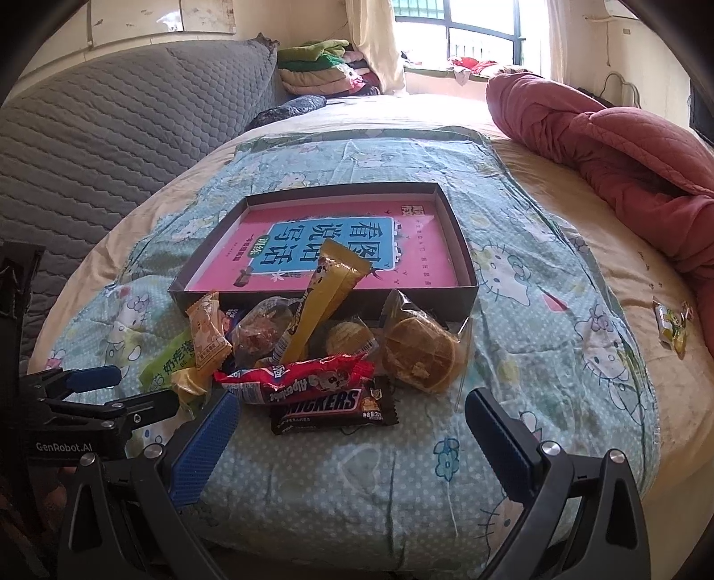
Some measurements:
> Find a green packet and give the pixel. It may not be in the frame, in which case answer none.
x=170, y=357
> From the camera, how far is the red Alpenliebe packet, in centimeters? It may not be in the frame, in which case answer none.
16.1 centimetres
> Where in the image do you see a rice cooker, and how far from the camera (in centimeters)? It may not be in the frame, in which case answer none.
none
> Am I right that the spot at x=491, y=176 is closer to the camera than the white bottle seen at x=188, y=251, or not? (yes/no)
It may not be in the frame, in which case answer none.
none
> Point to an orange packet. It may not be in the frame, in which case answer none.
x=209, y=337
